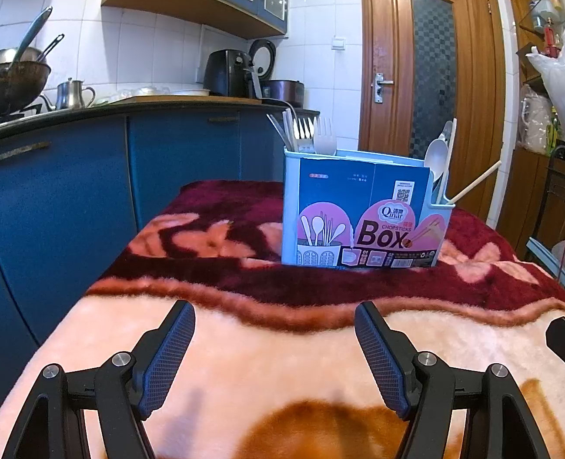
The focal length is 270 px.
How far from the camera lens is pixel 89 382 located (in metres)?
0.058

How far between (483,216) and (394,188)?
1.502 meters

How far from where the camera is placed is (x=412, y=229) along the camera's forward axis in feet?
0.810

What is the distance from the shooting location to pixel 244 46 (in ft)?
4.868

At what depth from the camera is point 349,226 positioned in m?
0.244

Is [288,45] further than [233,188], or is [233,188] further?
[288,45]

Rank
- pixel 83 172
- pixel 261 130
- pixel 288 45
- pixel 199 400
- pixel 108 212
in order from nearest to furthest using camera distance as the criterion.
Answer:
pixel 199 400 < pixel 83 172 < pixel 108 212 < pixel 261 130 < pixel 288 45

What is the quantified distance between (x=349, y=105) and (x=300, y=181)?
1435mm

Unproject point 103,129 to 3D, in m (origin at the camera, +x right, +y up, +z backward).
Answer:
(-0.394, 0.222, -0.468)

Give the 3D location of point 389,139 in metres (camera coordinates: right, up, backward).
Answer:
(0.609, 0.512, -1.383)

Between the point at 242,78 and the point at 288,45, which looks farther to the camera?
the point at 288,45

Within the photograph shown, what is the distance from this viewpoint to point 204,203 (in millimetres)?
432

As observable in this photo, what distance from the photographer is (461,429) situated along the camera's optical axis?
96 millimetres

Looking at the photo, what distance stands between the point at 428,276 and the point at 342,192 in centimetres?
13.2

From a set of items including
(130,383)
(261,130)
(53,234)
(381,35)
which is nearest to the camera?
(130,383)

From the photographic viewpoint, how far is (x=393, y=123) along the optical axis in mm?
1337

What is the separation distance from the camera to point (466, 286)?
0.234 meters

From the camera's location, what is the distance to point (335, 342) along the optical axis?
0.174 m

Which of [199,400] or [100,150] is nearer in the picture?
[199,400]

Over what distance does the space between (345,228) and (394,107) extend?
4.521 feet

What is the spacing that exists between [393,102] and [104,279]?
153.6 centimetres

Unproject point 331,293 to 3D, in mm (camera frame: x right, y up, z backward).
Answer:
(42, -55, -223)

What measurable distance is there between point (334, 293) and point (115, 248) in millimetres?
578
